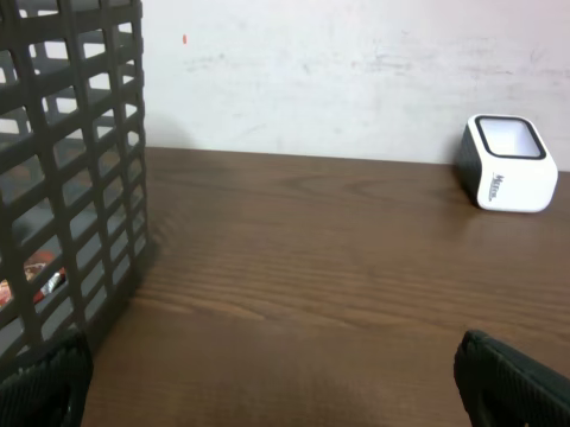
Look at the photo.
Query: Where along the depth axis is pixel [198, 59], counting from the camera?
Result: about 0.56 m
Query: How distant is pixel [287, 349] from pixel [417, 326]?
Result: about 0.11 m
Query: What's the depth of pixel [217, 169] in this frame?
Result: about 0.56 m
Query: Please report the distance between the lens and pixel [239, 64].
Result: about 0.56 m
Query: the depth at pixel [120, 405]?
Result: about 0.25 m
Query: i need the depth for pixel [417, 326]
Result: about 0.32 m
Query: I need the actual distance from pixel [317, 326] to pixel [239, 64], not the on-screen one.
Result: about 0.40 m
Query: please estimate depth for pixel [317, 326]
Result: about 0.31 m
